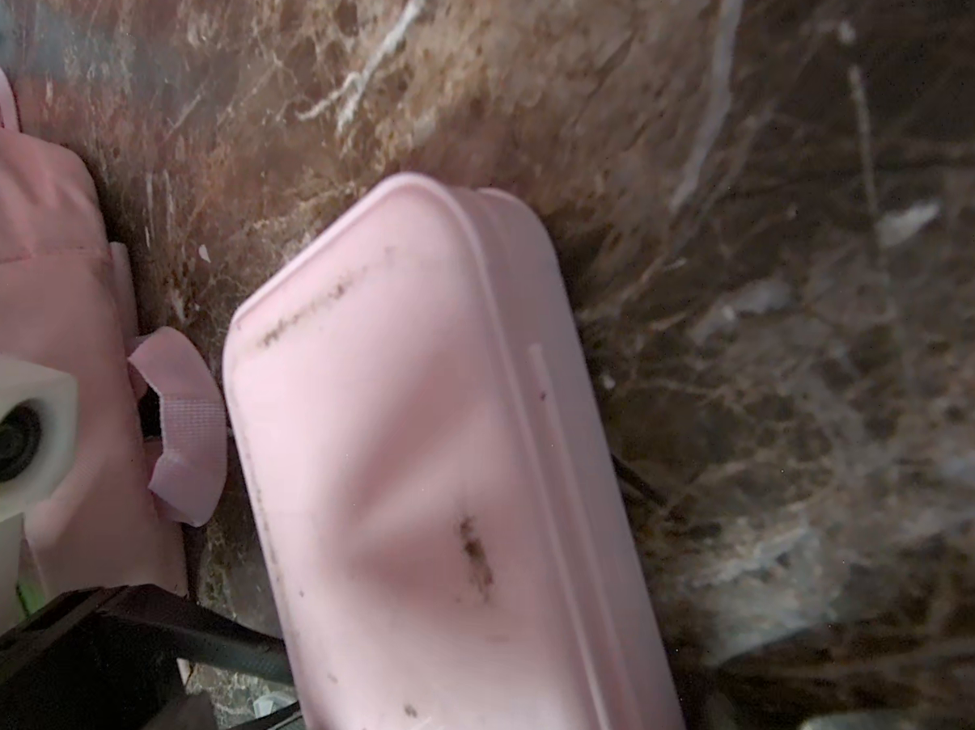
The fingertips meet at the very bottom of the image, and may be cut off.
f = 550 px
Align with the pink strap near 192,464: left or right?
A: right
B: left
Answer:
B: left
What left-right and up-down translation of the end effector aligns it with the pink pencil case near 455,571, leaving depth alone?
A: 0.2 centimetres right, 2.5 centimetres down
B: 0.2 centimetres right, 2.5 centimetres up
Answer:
B: 0.2 centimetres right, 2.5 centimetres up
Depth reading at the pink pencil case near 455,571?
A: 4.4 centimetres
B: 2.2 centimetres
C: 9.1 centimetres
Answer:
C: 9.1 centimetres
